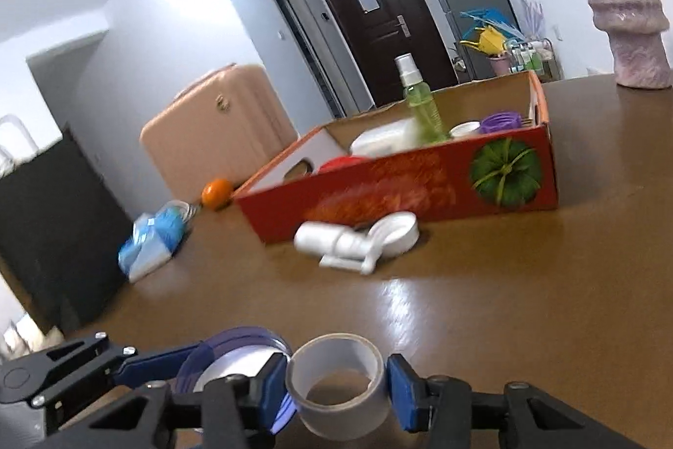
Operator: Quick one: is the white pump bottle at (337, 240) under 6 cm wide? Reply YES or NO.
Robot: YES
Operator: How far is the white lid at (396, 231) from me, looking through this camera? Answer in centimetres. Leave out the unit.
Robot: 29.0
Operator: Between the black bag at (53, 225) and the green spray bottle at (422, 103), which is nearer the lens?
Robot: green spray bottle
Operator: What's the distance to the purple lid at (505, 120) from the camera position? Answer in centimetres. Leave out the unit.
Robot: 38.8
